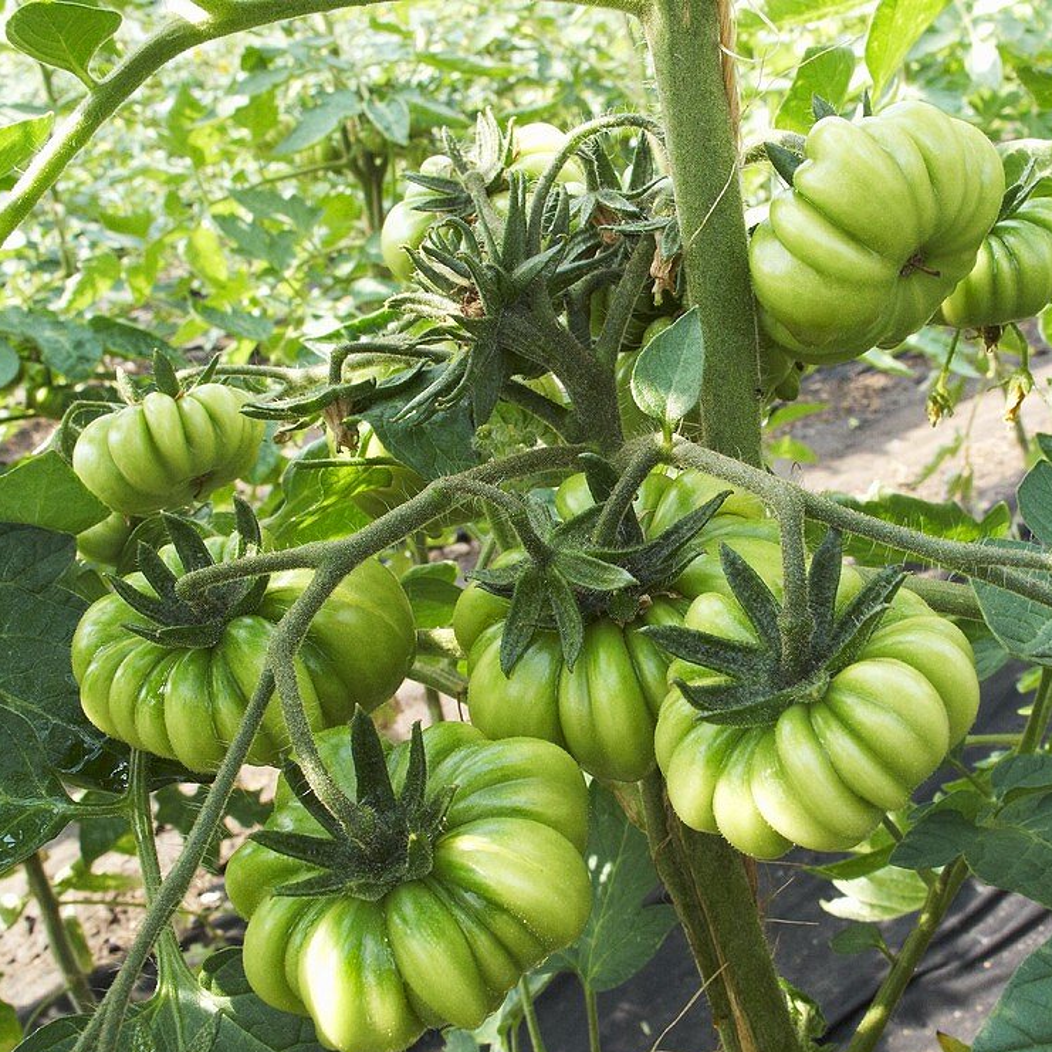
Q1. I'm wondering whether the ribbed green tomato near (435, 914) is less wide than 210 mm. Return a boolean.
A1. true

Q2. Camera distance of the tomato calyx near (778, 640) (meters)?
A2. 0.346 m

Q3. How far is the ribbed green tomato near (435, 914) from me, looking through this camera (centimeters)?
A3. 35.0 cm

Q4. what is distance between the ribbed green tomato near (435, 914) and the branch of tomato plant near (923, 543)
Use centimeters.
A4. 13.3 cm

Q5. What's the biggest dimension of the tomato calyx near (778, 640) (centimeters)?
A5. 5.4 cm

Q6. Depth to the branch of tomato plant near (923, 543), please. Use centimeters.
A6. 34.0 cm

